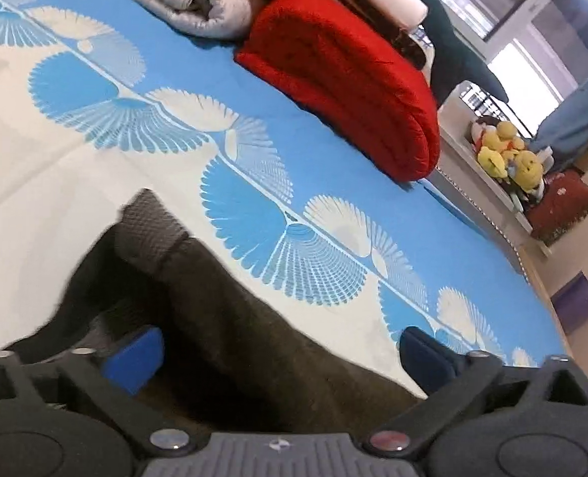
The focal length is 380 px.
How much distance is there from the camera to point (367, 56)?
77.4cm

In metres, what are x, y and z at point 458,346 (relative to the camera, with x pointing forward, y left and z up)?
(0.623, -0.301, -0.196)

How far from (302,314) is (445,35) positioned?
0.94 metres

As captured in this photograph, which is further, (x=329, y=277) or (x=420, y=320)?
(x=420, y=320)

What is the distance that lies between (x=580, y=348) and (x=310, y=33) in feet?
5.66

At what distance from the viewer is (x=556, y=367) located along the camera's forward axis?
8.0cm

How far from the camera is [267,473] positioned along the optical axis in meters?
0.05

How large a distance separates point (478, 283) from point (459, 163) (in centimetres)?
69.9

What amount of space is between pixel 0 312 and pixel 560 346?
1.51m

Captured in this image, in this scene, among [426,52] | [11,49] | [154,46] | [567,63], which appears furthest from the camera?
[567,63]

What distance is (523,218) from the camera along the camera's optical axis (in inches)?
59.96

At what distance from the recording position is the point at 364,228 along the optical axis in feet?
2.21

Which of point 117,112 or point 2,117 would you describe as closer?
point 2,117

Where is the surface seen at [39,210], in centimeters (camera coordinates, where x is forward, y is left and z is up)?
(28.4, 22.9, 2.5)

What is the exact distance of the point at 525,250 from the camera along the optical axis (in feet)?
5.23

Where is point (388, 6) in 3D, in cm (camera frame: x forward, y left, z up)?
(80.4, -24.2, 58.6)

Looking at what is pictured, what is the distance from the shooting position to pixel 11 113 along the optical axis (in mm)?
319

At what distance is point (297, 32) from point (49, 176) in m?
0.66

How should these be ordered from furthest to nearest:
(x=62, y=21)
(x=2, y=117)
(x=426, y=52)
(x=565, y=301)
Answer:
(x=565, y=301), (x=426, y=52), (x=62, y=21), (x=2, y=117)

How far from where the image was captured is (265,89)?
821mm

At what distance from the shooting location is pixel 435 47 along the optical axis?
0.95 m

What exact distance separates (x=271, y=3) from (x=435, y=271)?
726 millimetres
